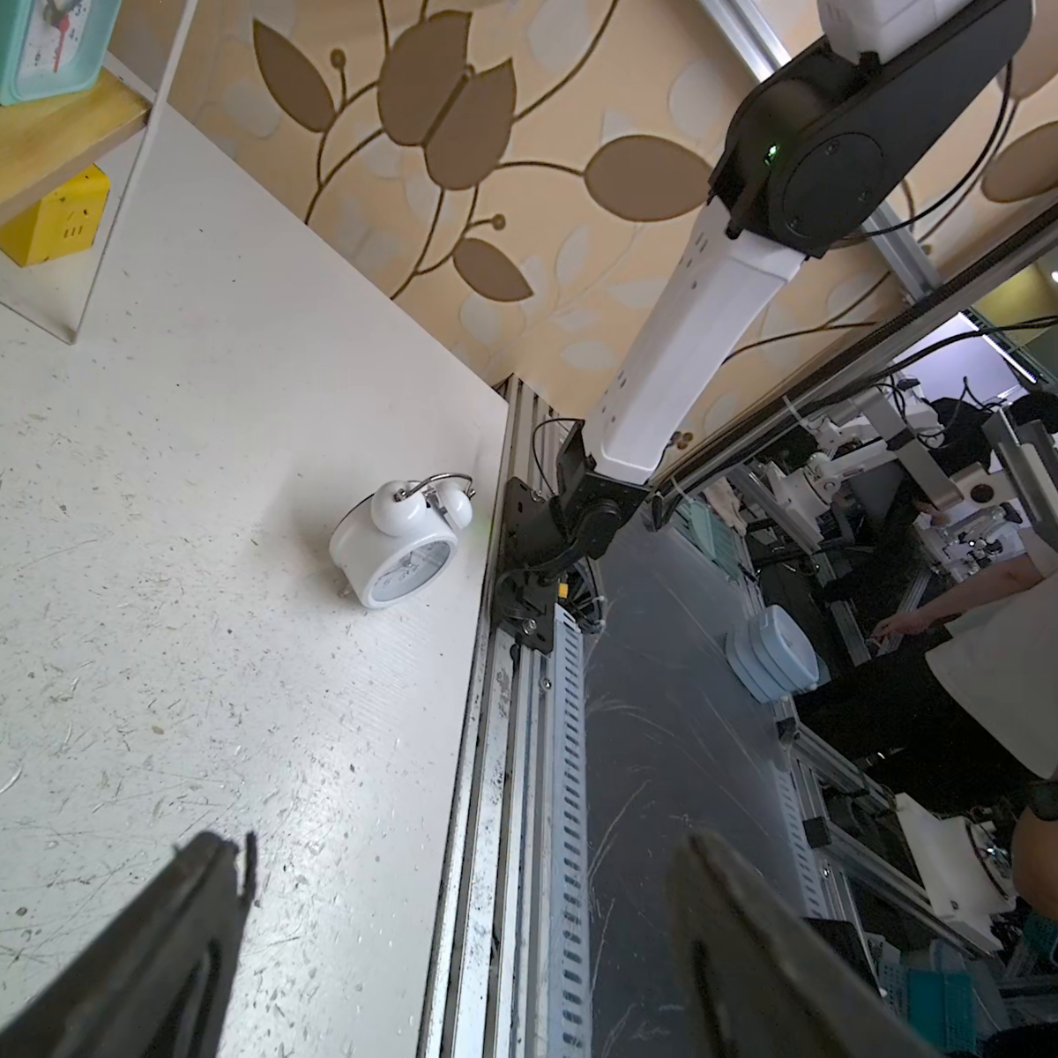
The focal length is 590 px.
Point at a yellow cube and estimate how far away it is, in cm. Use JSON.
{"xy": [52, 229], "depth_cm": 39.1}
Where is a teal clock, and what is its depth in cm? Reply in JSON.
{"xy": [40, 38], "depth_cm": 22.8}
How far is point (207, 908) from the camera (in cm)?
8.3
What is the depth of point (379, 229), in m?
0.733
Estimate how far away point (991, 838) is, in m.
0.772
